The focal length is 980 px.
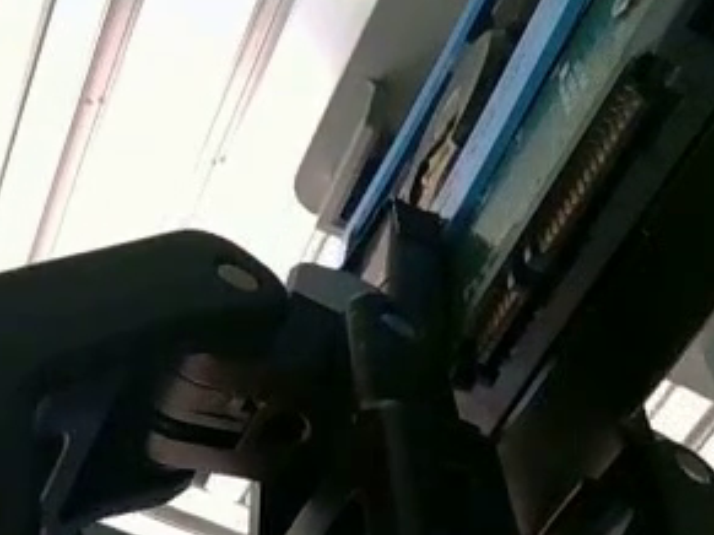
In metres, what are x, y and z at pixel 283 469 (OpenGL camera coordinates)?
(-0.008, -0.024, -0.112)

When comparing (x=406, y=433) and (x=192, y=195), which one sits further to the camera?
(x=192, y=195)

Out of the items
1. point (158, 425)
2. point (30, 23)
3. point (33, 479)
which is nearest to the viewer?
point (33, 479)

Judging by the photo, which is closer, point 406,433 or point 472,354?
point 406,433

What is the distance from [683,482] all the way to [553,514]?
0.018 meters

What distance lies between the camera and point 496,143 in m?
0.145

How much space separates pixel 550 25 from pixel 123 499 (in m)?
0.086

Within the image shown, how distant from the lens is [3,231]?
0.340 metres

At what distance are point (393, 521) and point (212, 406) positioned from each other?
33 mm

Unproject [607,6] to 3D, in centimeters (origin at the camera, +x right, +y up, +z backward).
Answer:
(3.2, 3.3, -12.5)

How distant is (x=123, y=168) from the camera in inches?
12.81

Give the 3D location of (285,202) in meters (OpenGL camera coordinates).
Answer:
(-0.023, 0.021, -0.325)

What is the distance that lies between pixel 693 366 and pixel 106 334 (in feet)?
0.898

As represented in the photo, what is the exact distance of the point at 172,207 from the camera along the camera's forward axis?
330 mm

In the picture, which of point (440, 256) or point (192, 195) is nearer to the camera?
point (440, 256)

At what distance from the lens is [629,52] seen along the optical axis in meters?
0.110

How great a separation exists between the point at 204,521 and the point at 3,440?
0.327 m

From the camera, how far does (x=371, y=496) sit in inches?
3.46

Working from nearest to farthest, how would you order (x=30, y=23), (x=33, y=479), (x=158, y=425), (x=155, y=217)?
(x=33, y=479) < (x=158, y=425) < (x=30, y=23) < (x=155, y=217)

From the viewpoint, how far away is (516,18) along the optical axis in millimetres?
175

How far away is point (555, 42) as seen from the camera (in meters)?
0.137

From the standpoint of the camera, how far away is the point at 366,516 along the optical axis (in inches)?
3.48

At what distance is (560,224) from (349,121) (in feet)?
0.644
